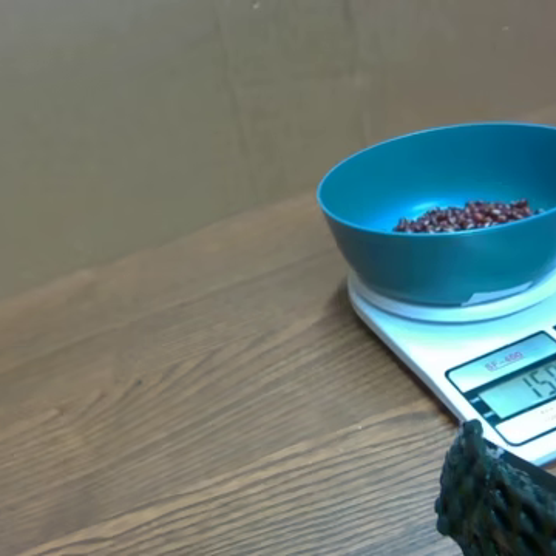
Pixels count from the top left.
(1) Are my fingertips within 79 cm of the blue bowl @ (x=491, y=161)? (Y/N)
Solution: Y
